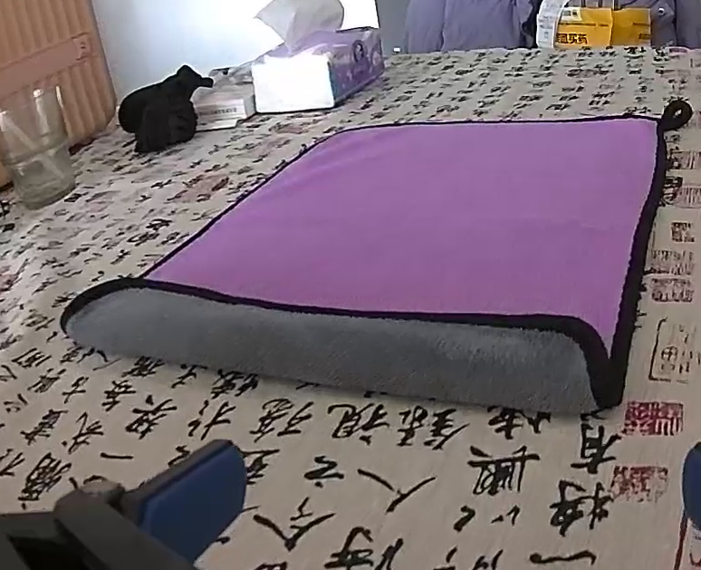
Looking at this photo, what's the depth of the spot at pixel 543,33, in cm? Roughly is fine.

97 cm.

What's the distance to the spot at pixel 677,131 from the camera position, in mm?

463 mm.

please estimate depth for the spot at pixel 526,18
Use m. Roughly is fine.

1.09 m.

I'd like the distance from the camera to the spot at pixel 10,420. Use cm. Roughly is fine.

31 cm.

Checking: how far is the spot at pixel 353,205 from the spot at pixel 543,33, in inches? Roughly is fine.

27 in.

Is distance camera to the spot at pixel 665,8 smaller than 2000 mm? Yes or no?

Yes.

